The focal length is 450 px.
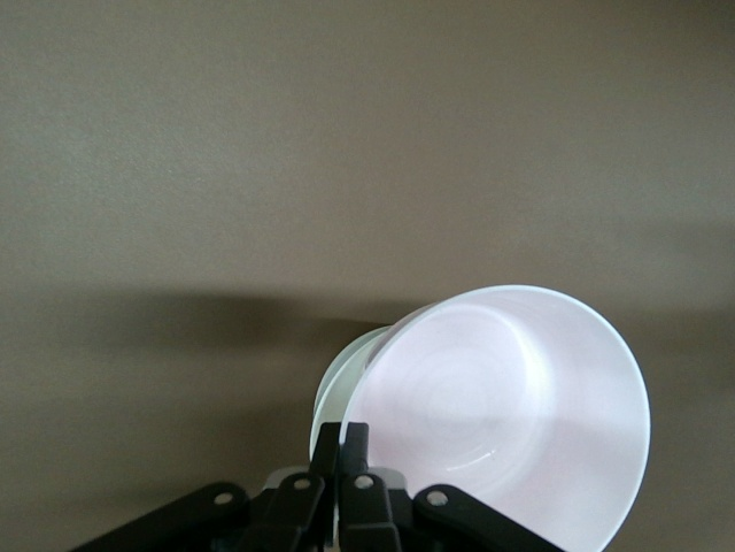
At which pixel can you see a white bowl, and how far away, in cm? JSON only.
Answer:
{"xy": [335, 388], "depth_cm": 21.3}

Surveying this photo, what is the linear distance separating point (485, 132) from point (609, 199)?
0.109 metres

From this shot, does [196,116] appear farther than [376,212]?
No

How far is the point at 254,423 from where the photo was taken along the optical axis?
0.242m

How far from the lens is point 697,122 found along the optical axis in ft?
1.080

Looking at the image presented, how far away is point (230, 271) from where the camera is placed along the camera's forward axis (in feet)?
0.754

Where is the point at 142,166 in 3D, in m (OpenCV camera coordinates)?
(-0.109, -0.055, 0.211)

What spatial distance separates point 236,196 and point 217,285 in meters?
0.047

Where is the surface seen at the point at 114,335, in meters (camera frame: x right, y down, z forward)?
(-0.125, 0.026, 0.215)

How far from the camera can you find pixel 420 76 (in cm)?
25.3

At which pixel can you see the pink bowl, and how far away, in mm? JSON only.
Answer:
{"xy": [505, 419], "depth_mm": 215}

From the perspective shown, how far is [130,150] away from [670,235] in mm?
361

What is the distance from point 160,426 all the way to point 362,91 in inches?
8.12

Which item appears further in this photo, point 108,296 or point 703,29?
point 703,29

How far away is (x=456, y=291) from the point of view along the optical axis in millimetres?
276

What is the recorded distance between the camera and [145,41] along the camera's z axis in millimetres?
206

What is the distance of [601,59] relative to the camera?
0.965 ft

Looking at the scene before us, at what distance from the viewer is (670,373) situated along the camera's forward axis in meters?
0.345
